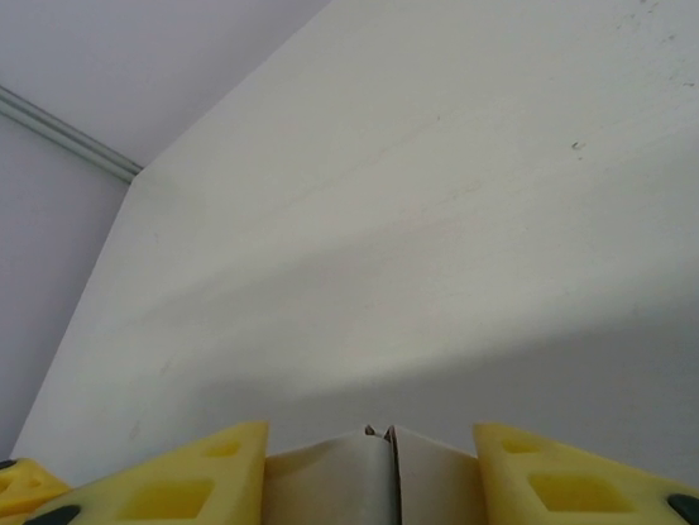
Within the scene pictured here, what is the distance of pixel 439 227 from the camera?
0.237m

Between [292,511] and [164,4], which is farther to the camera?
[164,4]

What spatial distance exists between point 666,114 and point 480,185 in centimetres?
7.9

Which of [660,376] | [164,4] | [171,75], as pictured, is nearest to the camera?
[660,376]

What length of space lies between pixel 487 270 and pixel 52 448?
1.633 ft

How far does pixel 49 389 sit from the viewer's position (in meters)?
0.610

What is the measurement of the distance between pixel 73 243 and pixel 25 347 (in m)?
0.158

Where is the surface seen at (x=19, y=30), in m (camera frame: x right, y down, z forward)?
(-0.414, -0.291, 0.620)

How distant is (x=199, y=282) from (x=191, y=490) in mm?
360

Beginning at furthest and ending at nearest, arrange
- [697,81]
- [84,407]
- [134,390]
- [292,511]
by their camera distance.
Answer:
[84,407], [134,390], [697,81], [292,511]

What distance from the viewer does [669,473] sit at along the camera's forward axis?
0.130m

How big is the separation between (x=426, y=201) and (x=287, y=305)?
0.108 meters

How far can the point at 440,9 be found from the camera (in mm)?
331

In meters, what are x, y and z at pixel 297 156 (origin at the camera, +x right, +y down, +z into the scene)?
(-0.041, -0.084, 0.390)

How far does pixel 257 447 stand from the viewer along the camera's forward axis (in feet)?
0.270

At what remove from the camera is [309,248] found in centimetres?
31.4

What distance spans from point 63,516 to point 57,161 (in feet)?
2.637

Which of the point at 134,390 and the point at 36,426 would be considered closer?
the point at 134,390

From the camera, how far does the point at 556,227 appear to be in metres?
0.189

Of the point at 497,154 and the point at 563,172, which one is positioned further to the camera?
the point at 497,154

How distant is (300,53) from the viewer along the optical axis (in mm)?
497

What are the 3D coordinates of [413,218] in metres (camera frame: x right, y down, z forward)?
(0.033, -0.023, 0.254)

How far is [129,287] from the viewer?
0.554m
